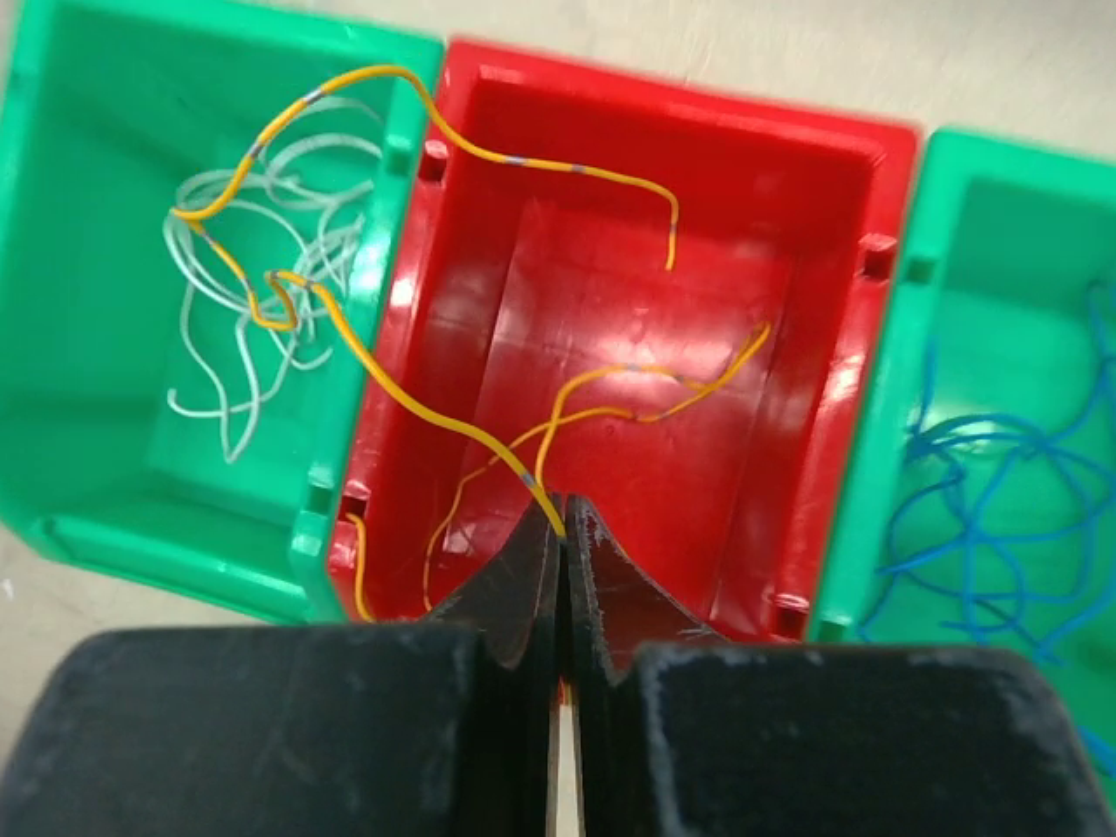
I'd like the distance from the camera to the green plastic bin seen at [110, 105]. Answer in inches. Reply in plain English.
It's roughly 8.1 in from the lens.
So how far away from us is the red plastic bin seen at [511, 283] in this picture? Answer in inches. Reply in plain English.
Estimated at 9.7 in.
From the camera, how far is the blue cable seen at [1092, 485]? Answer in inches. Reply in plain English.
It's 9.0 in away.
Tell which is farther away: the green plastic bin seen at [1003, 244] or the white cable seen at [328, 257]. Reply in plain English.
The white cable is further away.
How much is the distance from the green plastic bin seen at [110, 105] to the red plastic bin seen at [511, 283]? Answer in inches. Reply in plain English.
Approximately 5.3 in.
